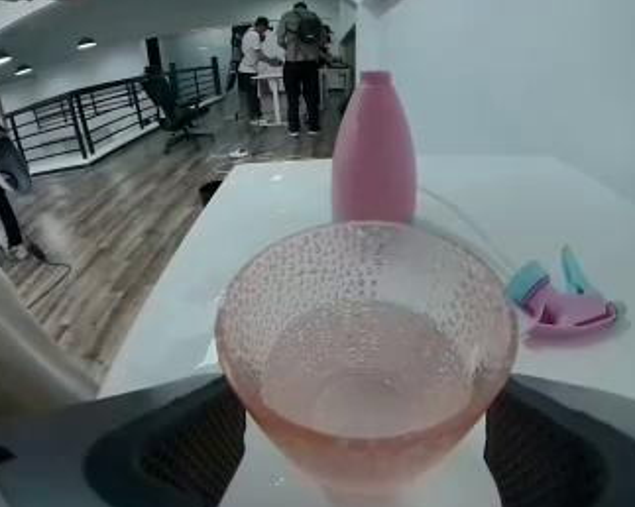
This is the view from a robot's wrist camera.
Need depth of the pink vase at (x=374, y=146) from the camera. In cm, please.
22.8 cm

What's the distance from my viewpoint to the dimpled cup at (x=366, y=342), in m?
0.100 m

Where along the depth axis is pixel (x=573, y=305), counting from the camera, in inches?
6.4 in

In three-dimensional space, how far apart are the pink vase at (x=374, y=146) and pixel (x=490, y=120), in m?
0.762 m

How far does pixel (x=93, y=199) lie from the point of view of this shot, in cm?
254.5 cm

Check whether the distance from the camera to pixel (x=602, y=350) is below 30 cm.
yes

